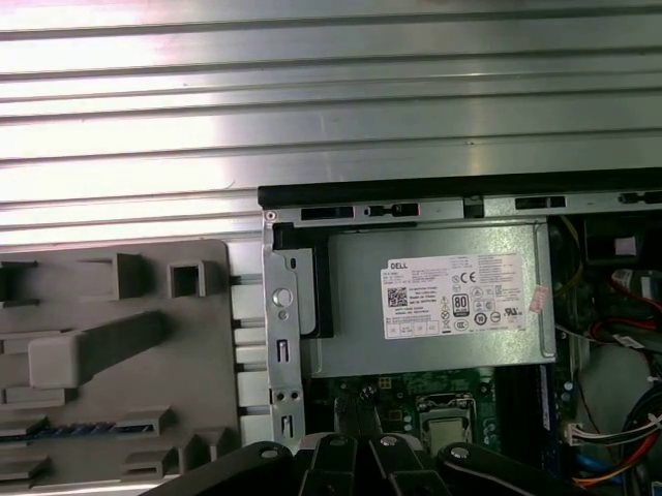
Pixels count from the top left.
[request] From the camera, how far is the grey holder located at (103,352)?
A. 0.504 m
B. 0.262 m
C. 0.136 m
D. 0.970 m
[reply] B
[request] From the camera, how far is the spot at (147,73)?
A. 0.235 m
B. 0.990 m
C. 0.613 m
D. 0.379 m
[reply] D
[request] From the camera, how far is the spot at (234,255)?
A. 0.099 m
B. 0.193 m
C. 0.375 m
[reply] C
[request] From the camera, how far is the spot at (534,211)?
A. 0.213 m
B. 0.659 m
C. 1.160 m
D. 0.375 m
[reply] A
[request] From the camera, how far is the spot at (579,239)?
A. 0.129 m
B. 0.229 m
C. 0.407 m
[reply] B
